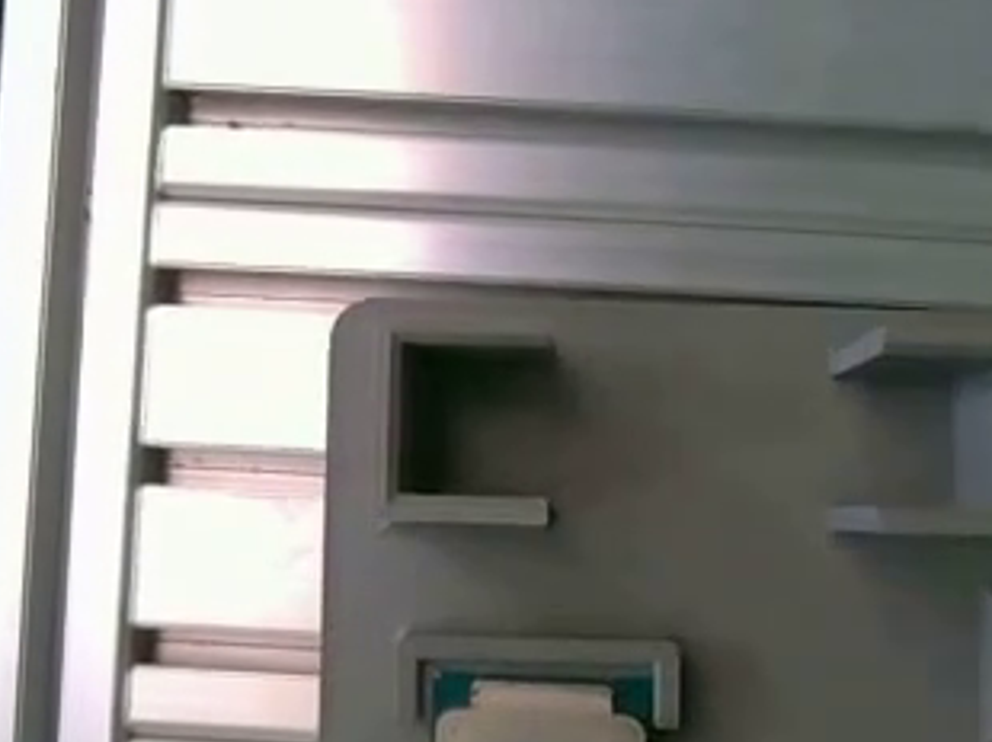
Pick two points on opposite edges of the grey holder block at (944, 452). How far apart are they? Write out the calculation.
Real span: about 4.0 cm
Edges: (944, 321), (944, 535)
Span in the image = 535 - 321 = 214 px
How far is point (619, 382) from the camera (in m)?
0.273
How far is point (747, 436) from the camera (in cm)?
27.3
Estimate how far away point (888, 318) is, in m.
0.273
